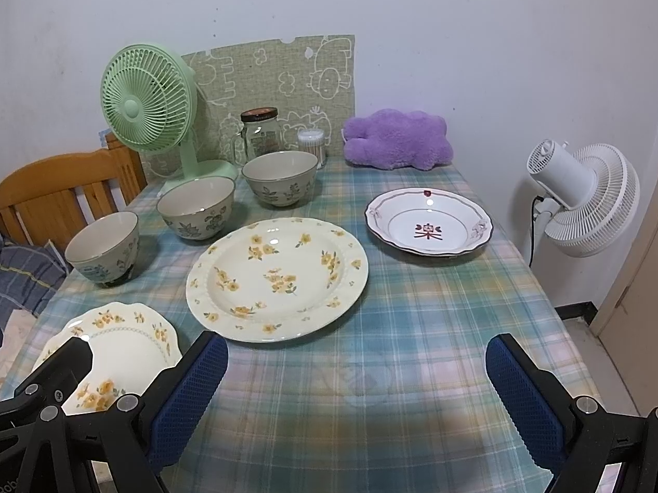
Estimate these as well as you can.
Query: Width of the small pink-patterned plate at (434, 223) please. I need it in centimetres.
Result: Approximately 17.2 centimetres.
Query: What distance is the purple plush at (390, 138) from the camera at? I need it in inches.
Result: Approximately 23.9 inches.
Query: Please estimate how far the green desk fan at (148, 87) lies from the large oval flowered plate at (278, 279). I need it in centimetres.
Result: Approximately 37.7 centimetres.
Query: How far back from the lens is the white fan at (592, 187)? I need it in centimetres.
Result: Approximately 55.0 centimetres.
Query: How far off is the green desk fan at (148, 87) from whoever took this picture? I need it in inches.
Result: Approximately 15.2 inches.
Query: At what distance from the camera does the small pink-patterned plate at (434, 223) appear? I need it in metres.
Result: Approximately 0.459 metres.
